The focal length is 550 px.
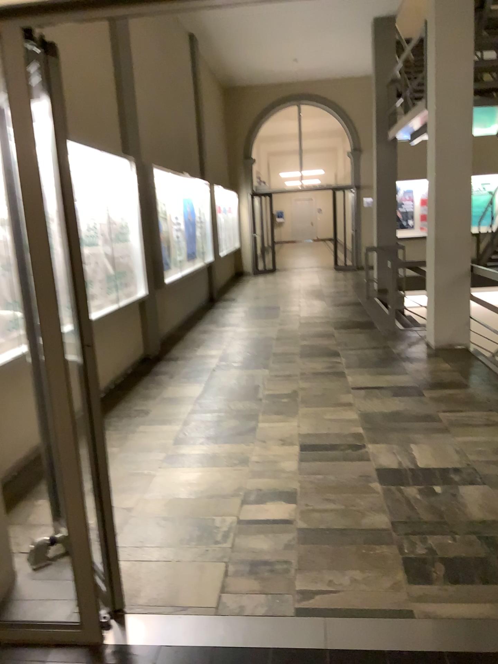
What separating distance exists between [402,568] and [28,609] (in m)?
1.52

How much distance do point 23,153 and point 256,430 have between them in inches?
104

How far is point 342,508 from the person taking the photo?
2.80m

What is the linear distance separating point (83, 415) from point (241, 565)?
1.00 metres

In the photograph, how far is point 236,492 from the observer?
9.97 feet

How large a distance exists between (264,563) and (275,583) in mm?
147

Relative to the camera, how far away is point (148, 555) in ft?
8.16

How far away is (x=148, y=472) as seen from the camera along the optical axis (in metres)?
3.35

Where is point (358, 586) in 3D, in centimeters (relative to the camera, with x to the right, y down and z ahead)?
(44, 105, 220)

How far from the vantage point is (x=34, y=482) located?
2.01 m

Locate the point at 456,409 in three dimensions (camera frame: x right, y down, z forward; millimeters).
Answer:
(1529, 624, 4043)

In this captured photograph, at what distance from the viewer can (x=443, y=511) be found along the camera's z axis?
272 cm

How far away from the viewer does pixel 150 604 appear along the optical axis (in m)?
2.17

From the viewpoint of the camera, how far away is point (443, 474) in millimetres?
3094

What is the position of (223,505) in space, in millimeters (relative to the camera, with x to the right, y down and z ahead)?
(-131, 953, 2904)

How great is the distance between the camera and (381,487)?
9.81 ft

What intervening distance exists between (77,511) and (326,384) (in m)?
3.09
